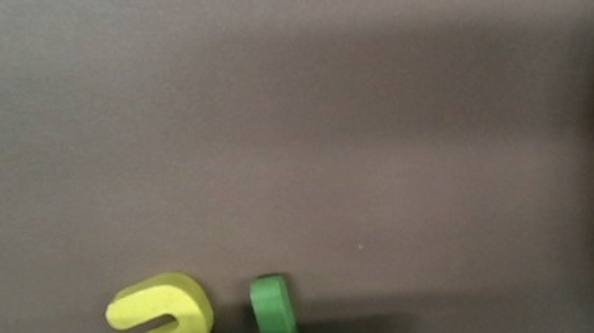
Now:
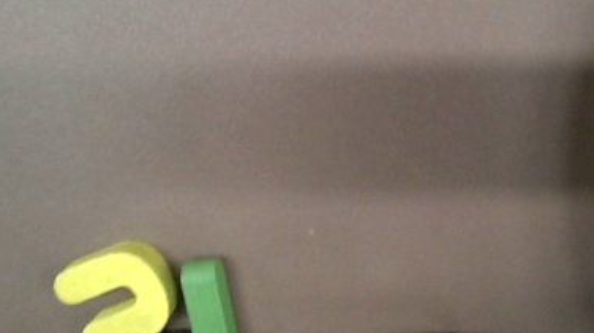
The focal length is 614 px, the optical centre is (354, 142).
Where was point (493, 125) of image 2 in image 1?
[513, 134]
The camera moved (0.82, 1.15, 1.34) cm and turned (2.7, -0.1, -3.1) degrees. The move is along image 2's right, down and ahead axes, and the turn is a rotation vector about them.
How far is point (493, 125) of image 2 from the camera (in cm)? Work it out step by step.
In image 1: (513, 134)
Lens distortion: small
With the camera's turn undone = (513, 134) rotated by (-2.7, 0.1, 3.1) degrees = (514, 172)
Shift in y = 172 − 125 = 47 px
Pixels from centre = 172 − 142 = 30 px
Depth = (focal length × move down − pixels from centre × move ahead) ÷ shift = (614 × 1.15 − 30 × 1.34) ÷ 47 = (706.1 − 40.2) ÷ 47 = 665.9 ÷ 47 = 14.2 cm
